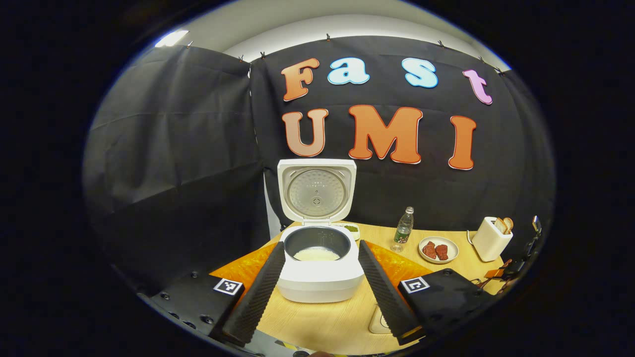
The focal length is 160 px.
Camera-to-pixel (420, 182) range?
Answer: 65.3 centimeters
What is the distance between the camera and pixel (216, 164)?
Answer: 72.5 centimeters
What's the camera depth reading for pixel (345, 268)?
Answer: 29.5 centimeters
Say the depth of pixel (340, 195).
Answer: 51.3 centimeters
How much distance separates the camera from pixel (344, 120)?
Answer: 73.8 centimeters
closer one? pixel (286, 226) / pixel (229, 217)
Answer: pixel (229, 217)
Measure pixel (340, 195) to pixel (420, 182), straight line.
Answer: 44.5 centimeters
